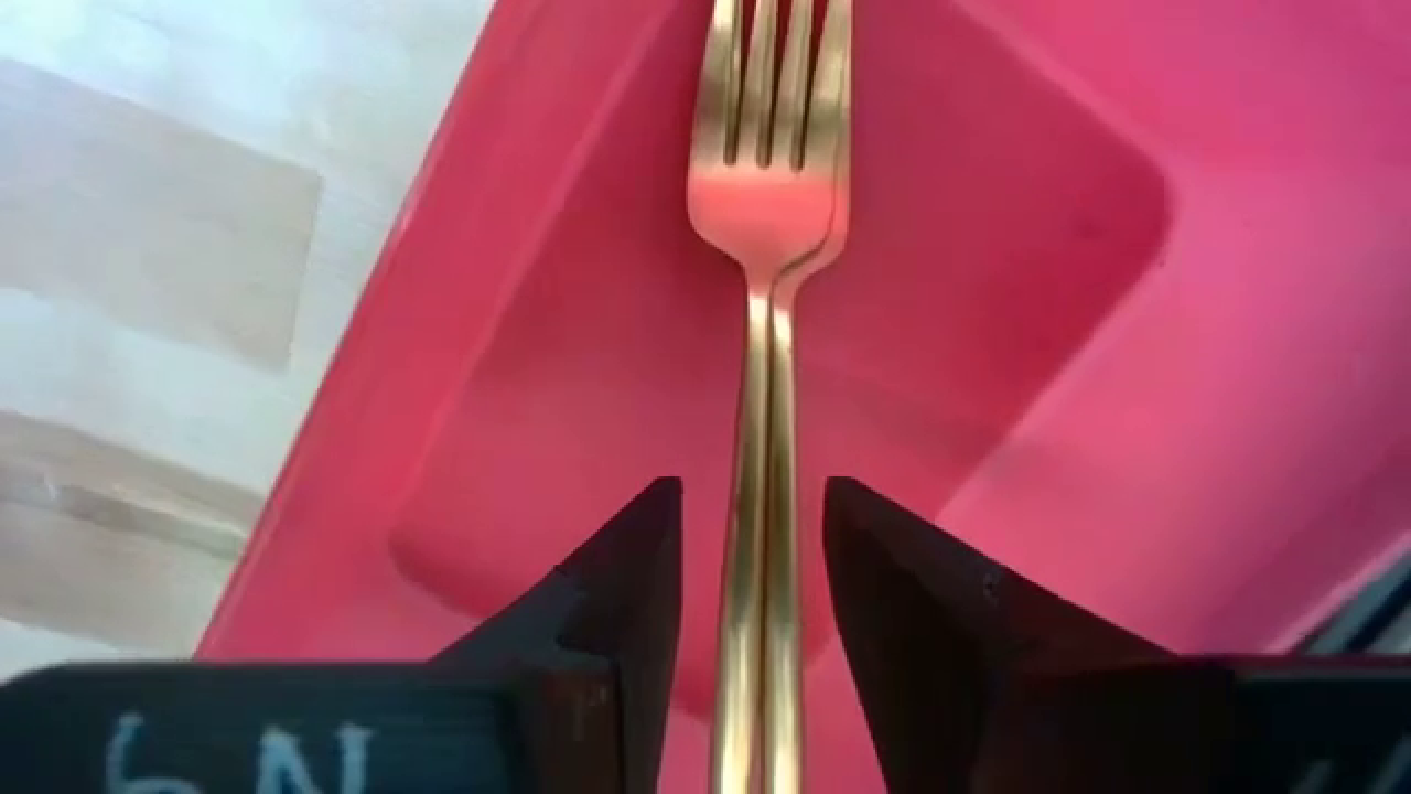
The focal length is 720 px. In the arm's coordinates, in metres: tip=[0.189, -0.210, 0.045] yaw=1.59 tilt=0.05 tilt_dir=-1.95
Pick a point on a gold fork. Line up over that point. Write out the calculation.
Gold fork: pixel (766, 184)
Going straight down, the gripper lands at: (768, 481)
Error right in the image: about 0.000 m
Error up in the image: about 0.046 m
Image right, in the arm's axes = (cos(yaw), sin(yaw)) = (cos(1.59), sin(1.59)) = (-0.019, 1.000)
Image up, in the arm's axes = (-sin(yaw), cos(yaw)) = (-1.000, -0.019)
Move = error right * image right + error up * image up = 0.000 * (-0.019, 1.000) + 0.046 * (-1.000, -0.019) = (-0.046, -0.001) m
Target = tip + move = (0.189, -0.210) + (-0.046, -0.001) = (0.143, -0.211) m
Distance to move = sqrt((-0.046)^2 + (-0.001)^2) = 0.046 m
Lined up to begin with (within 0.02 m)? 0.046 >= 0.02, so no
